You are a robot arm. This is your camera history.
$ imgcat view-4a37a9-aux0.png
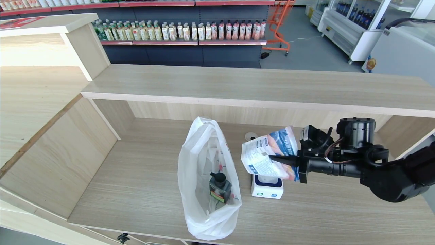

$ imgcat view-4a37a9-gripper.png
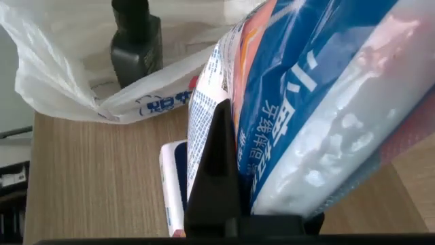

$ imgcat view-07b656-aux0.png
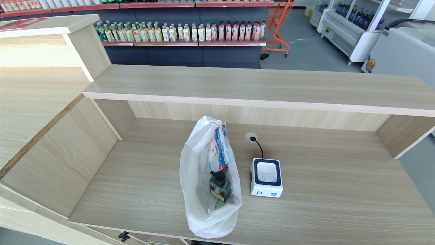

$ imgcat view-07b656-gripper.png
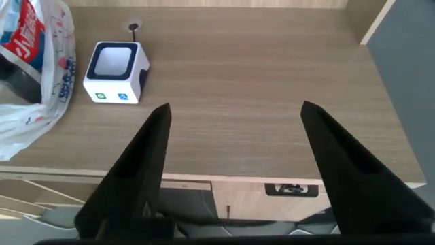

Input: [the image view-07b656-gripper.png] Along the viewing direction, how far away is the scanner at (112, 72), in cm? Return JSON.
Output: {"value_cm": 41.6}
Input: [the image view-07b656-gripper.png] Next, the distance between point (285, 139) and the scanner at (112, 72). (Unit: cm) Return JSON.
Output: {"value_cm": 34.8}
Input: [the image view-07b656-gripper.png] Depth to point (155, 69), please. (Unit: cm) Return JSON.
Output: {"value_cm": 49.9}
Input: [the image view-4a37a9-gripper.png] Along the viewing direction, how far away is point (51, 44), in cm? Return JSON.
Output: {"value_cm": 20.8}
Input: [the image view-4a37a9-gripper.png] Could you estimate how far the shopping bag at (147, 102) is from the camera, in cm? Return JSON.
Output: {"value_cm": 26.0}
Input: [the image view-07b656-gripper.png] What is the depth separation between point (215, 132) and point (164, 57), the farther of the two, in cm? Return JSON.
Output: {"value_cm": 10.3}
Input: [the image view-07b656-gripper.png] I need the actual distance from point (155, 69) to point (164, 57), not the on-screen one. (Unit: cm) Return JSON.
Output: {"value_cm": 4.3}
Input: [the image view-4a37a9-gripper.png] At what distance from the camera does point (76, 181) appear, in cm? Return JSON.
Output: {"value_cm": 24.3}
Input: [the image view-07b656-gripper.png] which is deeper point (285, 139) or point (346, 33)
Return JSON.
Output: {"value": "point (346, 33)"}
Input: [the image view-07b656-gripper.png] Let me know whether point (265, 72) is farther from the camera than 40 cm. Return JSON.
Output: {"value": true}
